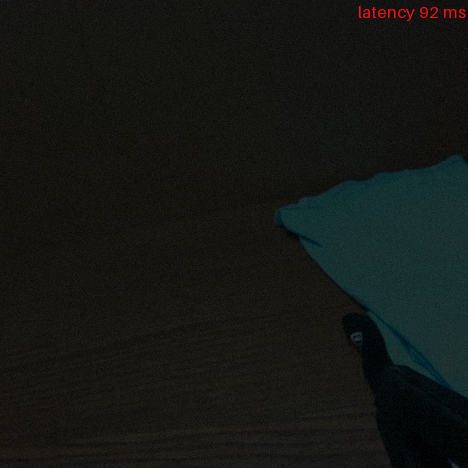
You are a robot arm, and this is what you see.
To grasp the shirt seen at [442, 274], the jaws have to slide right.
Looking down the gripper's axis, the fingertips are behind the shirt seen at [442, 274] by 25.4 centimetres.
